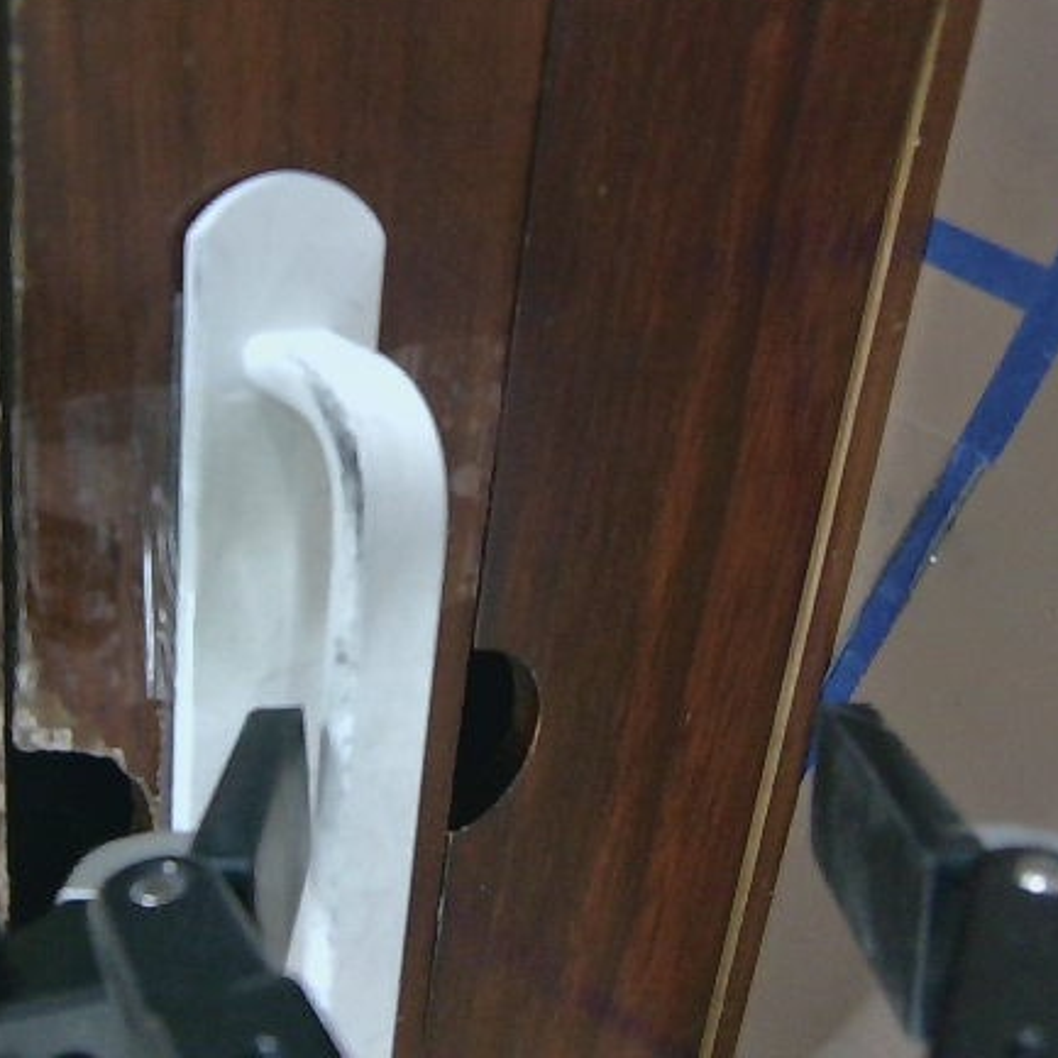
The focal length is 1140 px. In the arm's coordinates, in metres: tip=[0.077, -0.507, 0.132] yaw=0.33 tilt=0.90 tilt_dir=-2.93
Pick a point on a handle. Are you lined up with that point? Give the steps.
Handle: at (348, 616)
Going straight down, the gripper lands at: (1034, 600)
Gap right in the image ≈ -0.004 m
Gap up in the image ≈ 0.023 m
Image right, in the arm's axes = (cos(yaw), sin(yaw)) = (cos(0.33), sin(0.33)) = (0.946, 0.324)
Image up, in the arm's axes = (-sin(yaw), cos(yaw)) = (-0.324, 0.946)
Move = gap right · image right + gap up · image up = -0.004 · (0.946, 0.324) + 0.023 · (-0.324, 0.946) = (-0.011, 0.020) m
Target = tip + move = (0.077, -0.507) + (-0.011, 0.020) = (0.066, -0.487) m
Distance to move = √((-0.011)² + 0.020²) = 0.023 m
Lined up (within 0.02 m)? 0.023 ≥ 0.02, so no
